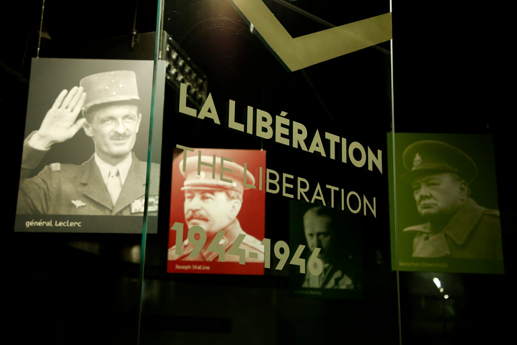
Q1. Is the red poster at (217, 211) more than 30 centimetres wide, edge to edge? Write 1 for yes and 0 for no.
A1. 1

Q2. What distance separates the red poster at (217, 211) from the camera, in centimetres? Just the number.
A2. 389.3

